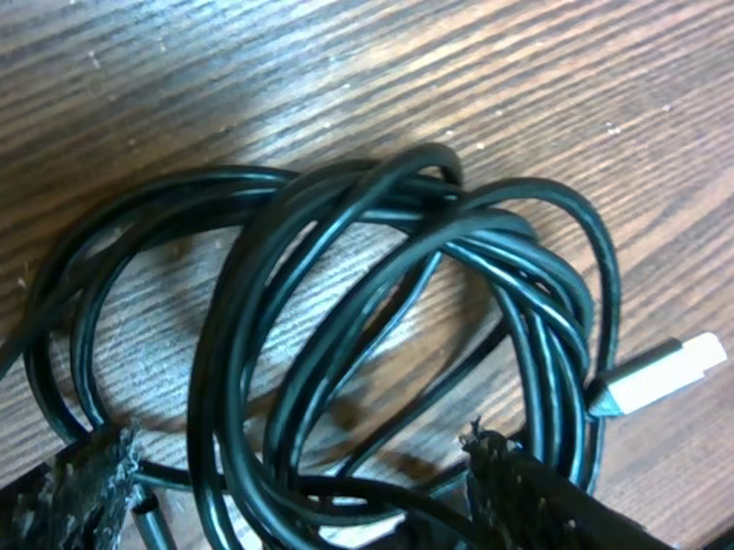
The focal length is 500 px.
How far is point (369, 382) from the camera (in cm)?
14.3
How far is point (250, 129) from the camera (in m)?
0.107
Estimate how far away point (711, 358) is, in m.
0.116
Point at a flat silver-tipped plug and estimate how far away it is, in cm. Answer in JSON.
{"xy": [665, 372], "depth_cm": 11.7}
